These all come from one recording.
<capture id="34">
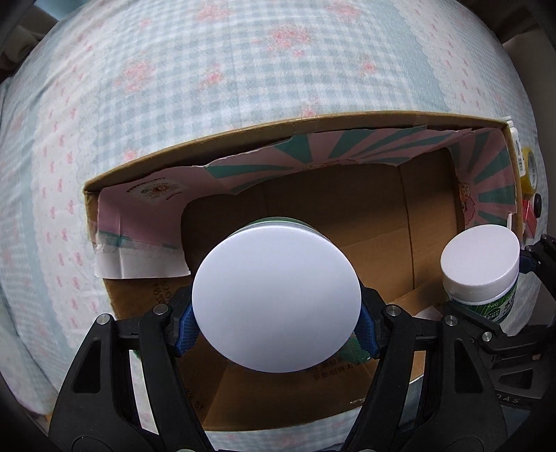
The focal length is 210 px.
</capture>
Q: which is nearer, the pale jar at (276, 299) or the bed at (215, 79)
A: pale jar
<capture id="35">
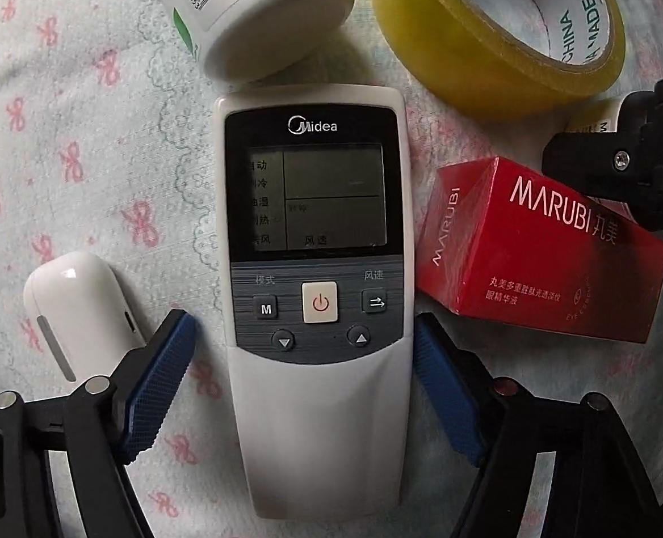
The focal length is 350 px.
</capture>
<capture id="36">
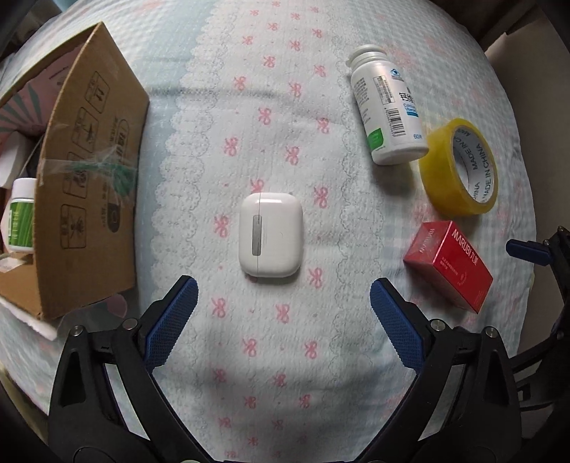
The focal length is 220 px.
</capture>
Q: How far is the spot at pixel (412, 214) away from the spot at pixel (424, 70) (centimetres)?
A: 20
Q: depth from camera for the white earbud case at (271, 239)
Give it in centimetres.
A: 14
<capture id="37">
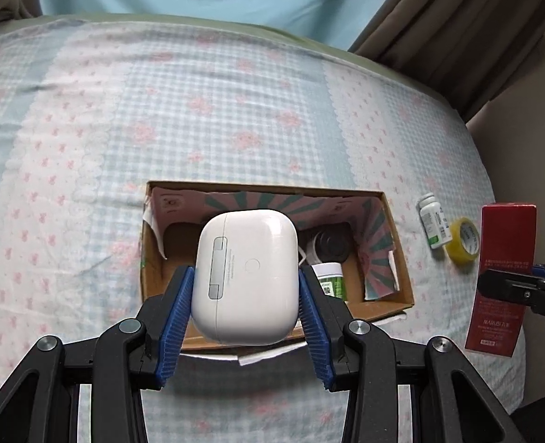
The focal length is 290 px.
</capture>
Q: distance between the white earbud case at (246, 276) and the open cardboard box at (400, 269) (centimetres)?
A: 32
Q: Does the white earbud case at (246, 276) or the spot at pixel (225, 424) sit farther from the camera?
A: spot at pixel (225, 424)
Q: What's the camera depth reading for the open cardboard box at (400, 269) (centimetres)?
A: 36
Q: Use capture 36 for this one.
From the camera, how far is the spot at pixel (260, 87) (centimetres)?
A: 16
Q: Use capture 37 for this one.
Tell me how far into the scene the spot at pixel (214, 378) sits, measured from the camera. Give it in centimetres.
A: 32
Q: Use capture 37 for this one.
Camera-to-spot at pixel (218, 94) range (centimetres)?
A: 50
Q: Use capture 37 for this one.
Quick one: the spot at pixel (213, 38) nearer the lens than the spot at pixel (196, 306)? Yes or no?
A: No
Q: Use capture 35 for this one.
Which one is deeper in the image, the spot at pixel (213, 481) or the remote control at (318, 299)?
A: spot at pixel (213, 481)
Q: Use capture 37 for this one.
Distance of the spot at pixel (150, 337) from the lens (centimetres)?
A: 7
